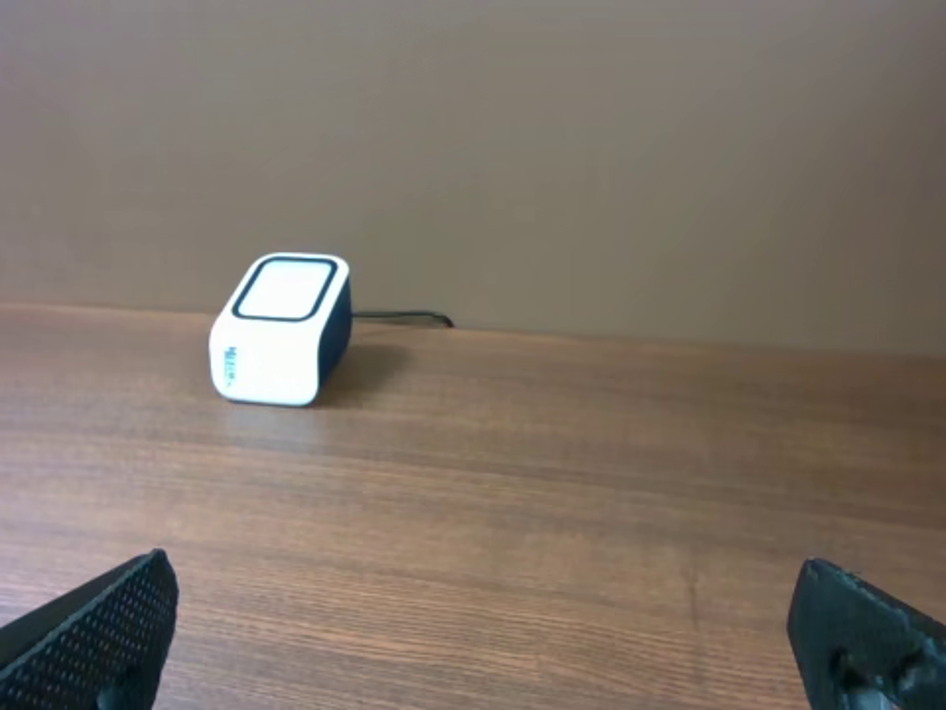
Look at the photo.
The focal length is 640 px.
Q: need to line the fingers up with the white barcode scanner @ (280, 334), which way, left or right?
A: left
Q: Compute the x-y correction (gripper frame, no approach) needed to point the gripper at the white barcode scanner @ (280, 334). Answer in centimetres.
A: Shift 15.5 cm to the left and 11.7 cm down.
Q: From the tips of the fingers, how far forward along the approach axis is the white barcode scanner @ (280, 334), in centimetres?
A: I'd say 37.2 cm.
